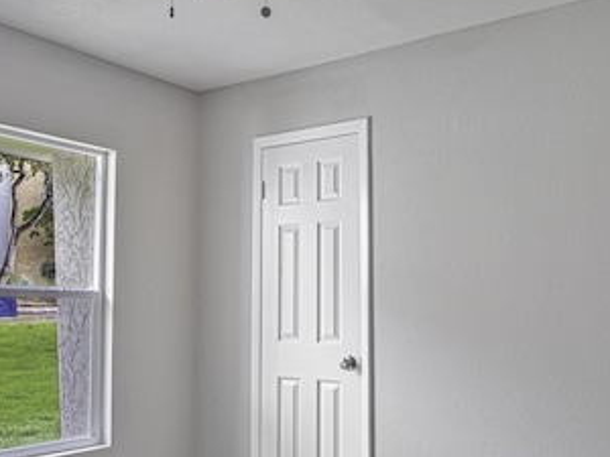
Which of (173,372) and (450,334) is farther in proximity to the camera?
(173,372)

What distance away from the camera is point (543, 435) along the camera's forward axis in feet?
9.74

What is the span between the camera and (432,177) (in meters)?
3.43

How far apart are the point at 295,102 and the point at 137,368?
174cm

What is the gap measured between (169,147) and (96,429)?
167cm

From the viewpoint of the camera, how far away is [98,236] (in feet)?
12.8

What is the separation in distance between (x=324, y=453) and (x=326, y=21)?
7.18 feet

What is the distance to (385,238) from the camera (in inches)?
140

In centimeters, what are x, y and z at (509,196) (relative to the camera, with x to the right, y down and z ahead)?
(94, -15, 318)

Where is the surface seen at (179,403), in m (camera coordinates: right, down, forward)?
(-0.74, 1.05, 4.16)

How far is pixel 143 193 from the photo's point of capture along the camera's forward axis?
13.3 ft

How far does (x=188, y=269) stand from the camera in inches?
169

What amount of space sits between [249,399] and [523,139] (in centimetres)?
210

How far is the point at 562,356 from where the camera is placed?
296 cm

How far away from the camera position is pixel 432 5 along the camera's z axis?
3142mm

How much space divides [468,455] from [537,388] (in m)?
0.46

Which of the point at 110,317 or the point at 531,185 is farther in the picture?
the point at 110,317

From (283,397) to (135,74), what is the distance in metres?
2.02

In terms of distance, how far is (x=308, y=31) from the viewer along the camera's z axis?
3.45m

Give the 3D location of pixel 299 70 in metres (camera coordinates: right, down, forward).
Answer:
(-0.02, -0.89, 4.00)

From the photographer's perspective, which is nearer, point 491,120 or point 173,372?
point 491,120
